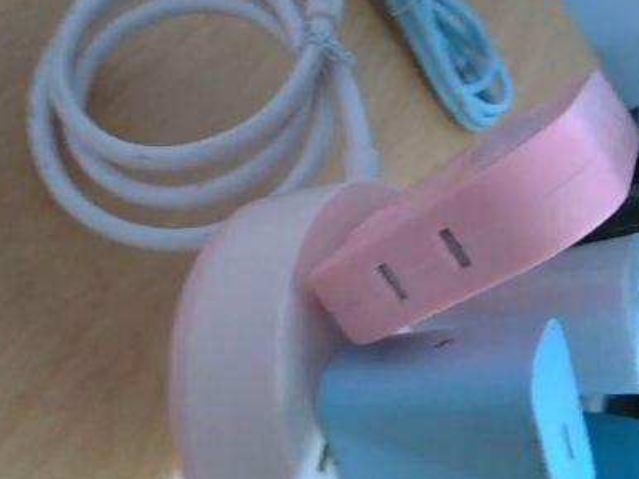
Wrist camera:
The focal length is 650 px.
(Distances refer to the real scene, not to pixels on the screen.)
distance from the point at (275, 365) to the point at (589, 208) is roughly 5.7 cm
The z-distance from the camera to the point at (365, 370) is 12.0 cm.
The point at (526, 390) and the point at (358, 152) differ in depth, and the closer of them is the point at (526, 390).
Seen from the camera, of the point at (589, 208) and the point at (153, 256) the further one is the point at (153, 256).
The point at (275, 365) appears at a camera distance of 11.4 cm.
